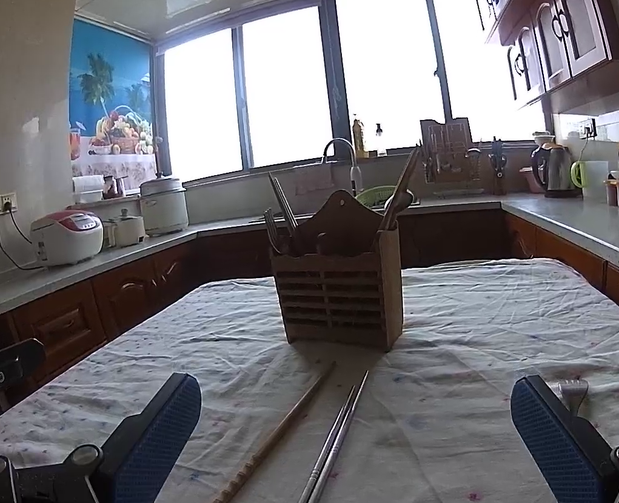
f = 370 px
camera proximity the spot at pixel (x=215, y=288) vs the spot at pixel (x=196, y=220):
The spot at pixel (x=215, y=288).
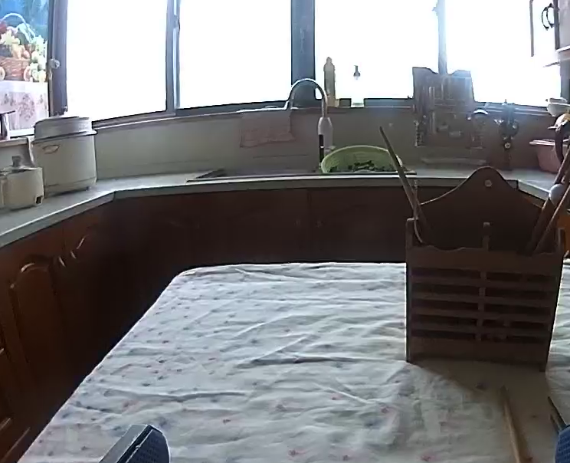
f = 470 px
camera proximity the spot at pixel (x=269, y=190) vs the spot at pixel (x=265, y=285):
The spot at pixel (x=265, y=285).
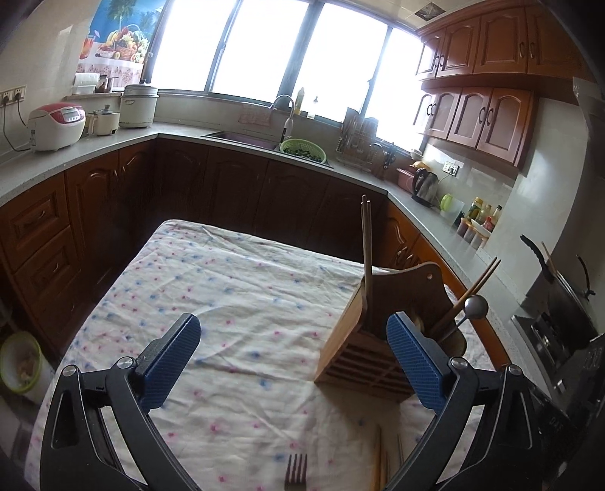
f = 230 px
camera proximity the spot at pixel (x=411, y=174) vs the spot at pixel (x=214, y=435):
The spot at pixel (x=214, y=435).
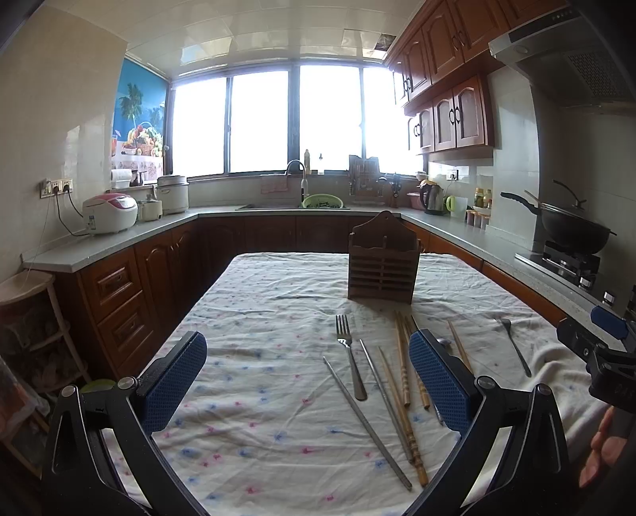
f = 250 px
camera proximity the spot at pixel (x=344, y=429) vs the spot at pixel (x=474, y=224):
The spot at pixel (x=344, y=429).
